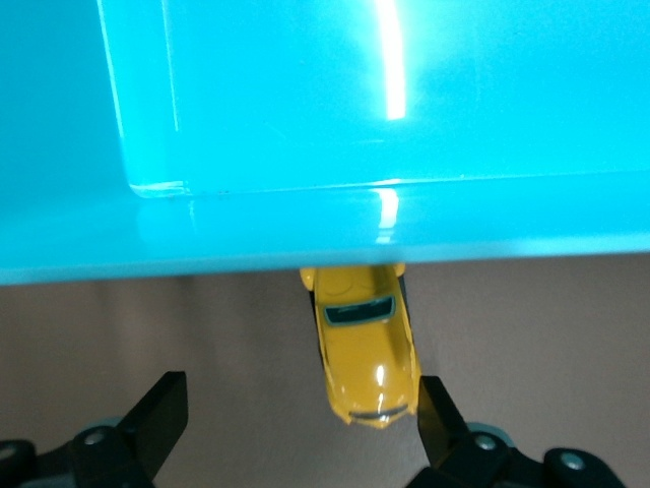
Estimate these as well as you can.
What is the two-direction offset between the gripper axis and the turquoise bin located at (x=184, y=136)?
Left: 5.8 centimeters / up: 11.3 centimeters

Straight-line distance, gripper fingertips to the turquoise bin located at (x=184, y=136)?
13.0 centimeters

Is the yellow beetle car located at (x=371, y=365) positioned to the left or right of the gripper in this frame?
Right

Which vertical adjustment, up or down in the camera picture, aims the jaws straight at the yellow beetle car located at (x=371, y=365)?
Up

